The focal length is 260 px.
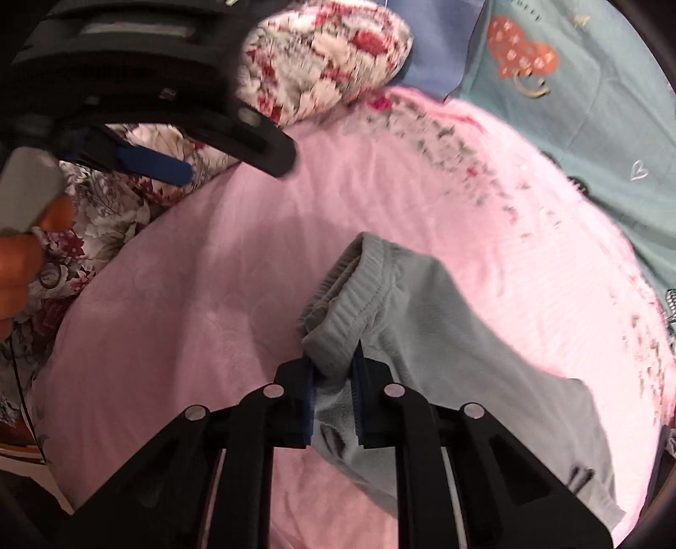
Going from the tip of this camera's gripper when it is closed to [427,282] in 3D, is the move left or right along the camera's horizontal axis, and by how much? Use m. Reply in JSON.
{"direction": "right", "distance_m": 0.059}

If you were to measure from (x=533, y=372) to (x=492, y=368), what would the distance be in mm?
50

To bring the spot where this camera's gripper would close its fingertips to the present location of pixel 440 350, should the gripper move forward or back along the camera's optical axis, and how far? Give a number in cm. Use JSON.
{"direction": "forward", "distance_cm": 2.7}

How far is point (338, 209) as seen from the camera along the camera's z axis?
0.748ft

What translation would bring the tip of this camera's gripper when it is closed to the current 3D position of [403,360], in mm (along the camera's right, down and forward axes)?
(39, 14, 15)

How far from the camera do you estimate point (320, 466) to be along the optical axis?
4.72 inches

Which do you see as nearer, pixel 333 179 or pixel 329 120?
pixel 333 179

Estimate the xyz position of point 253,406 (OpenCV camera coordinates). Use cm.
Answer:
(-2.4, 3.9, 6.8)

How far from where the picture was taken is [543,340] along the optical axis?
182 millimetres

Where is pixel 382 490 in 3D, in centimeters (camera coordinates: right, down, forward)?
(2.9, 12.8, 11.3)

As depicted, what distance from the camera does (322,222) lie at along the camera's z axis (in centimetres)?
21.7

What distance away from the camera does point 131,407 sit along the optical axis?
0.112m

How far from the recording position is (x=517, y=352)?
0.166m

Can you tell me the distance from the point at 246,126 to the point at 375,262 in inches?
3.71

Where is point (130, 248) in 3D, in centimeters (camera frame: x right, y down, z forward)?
(-18.1, -2.4, 17.6)

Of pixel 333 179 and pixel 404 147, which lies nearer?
pixel 333 179

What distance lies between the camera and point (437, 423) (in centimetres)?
6.7

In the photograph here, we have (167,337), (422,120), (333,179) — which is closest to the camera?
(167,337)

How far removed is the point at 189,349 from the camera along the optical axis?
0.145 meters

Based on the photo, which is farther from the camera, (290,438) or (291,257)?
(291,257)

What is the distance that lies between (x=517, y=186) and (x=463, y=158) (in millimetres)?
98

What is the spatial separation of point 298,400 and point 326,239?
15.0 centimetres

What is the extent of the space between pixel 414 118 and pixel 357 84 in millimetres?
113

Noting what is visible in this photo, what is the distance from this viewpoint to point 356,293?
0.120 m

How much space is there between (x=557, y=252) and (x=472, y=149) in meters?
0.209

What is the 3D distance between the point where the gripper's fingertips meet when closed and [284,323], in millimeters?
52

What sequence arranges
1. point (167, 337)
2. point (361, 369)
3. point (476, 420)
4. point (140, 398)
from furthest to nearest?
point (167, 337), point (140, 398), point (361, 369), point (476, 420)
